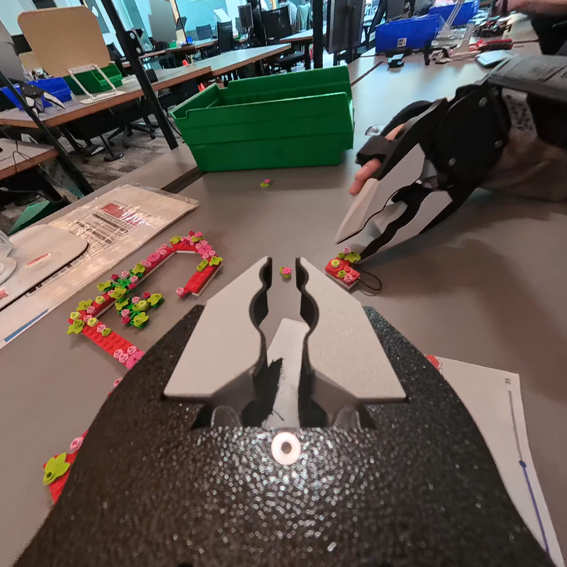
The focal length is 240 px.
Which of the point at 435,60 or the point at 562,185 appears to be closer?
the point at 562,185

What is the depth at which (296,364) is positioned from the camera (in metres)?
0.188

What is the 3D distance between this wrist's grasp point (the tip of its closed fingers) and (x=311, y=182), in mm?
276

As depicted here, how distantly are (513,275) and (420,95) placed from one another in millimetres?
737

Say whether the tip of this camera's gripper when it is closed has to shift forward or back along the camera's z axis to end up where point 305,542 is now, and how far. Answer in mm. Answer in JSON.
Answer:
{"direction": "back", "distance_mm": 114}

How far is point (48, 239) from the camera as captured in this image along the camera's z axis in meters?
0.358

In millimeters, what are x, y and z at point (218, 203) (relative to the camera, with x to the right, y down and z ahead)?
(-102, -127, 376)

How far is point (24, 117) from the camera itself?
1.224 metres

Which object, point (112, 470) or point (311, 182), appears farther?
point (311, 182)

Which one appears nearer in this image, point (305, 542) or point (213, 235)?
point (305, 542)

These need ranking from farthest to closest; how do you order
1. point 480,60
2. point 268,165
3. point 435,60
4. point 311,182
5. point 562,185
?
point 435,60 > point 480,60 > point 268,165 > point 311,182 > point 562,185

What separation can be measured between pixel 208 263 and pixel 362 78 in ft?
3.681

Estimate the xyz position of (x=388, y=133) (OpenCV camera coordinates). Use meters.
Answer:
(0.102, -0.147, 0.232)

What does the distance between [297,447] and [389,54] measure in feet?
5.715

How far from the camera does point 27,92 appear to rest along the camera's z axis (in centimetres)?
115.6

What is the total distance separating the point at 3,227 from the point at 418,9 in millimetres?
3832

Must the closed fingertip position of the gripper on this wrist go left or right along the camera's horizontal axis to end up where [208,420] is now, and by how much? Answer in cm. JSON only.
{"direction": "left", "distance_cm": 2.0}

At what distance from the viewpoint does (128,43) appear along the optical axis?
444mm

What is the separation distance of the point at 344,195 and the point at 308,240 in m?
0.111

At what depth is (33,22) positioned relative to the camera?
3.518 feet

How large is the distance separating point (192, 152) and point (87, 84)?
1.793 m

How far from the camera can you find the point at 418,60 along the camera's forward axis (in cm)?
107.3

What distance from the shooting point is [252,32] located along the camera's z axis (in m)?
4.315

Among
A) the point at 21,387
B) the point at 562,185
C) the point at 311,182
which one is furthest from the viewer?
the point at 311,182

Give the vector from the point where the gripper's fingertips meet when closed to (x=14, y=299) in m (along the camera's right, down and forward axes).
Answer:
(-0.316, 0.034, 0.127)

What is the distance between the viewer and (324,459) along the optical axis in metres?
0.048

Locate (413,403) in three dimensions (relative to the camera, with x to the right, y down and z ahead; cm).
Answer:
(3.4, 3.1, 6.2)
